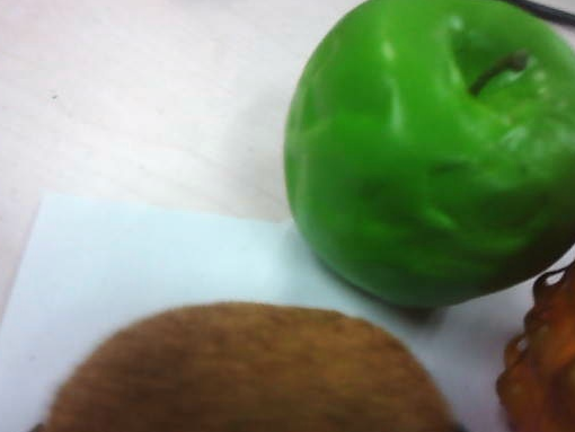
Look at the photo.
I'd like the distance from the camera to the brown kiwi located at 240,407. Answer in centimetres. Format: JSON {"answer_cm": 7.7}
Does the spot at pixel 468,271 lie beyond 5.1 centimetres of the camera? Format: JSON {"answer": true}
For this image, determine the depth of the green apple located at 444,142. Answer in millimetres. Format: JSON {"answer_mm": 100}
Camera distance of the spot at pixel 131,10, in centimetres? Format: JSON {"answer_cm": 20.5}
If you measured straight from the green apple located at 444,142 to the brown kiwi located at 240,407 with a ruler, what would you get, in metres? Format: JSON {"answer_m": 0.062}
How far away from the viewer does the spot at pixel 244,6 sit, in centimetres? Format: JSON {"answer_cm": 22.7}
